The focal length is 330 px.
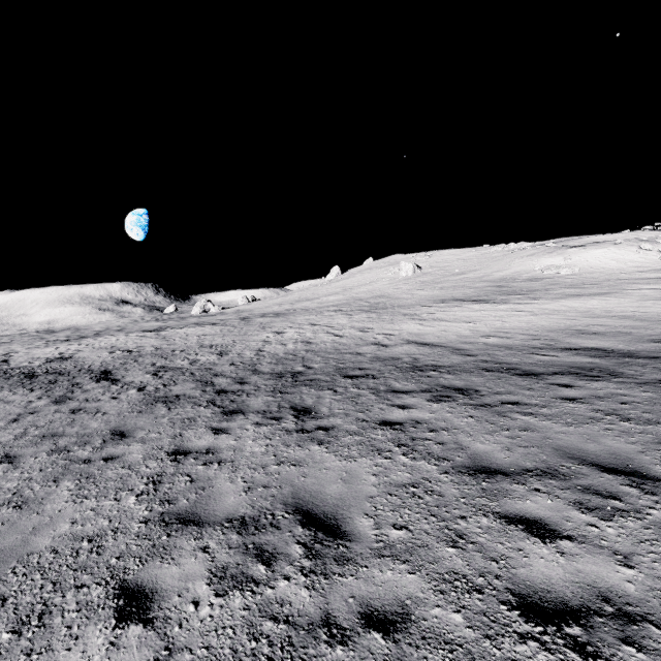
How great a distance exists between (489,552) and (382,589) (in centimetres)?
117

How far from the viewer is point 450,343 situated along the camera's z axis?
14.8m

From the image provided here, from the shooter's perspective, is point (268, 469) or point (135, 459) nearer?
point (268, 469)

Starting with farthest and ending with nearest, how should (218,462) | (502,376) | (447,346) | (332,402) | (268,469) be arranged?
(447,346) > (502,376) > (332,402) > (218,462) > (268,469)

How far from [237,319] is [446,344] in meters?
28.7

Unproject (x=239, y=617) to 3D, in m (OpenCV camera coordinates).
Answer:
(-0.79, 2.49, 2.87)

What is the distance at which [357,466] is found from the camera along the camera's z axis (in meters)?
5.20

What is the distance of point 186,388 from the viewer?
11.1 meters

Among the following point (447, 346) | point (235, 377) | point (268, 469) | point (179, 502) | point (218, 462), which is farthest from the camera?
point (447, 346)

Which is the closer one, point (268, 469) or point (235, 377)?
point (268, 469)

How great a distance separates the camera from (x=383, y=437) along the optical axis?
20.2 feet

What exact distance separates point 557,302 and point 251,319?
2729cm

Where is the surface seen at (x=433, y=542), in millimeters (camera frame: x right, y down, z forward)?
(1094, 2260, 3520)

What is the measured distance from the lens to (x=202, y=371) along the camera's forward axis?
1381cm

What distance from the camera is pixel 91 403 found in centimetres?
1031

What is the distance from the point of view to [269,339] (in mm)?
21125

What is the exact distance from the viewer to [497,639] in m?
2.51

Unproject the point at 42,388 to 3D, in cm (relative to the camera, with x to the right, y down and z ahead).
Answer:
(-1140, 231, 1309)

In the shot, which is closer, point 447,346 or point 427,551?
point 427,551

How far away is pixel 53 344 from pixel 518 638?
42215mm

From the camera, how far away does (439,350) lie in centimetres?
1351

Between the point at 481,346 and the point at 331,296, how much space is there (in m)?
38.0

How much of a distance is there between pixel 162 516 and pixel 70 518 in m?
1.32
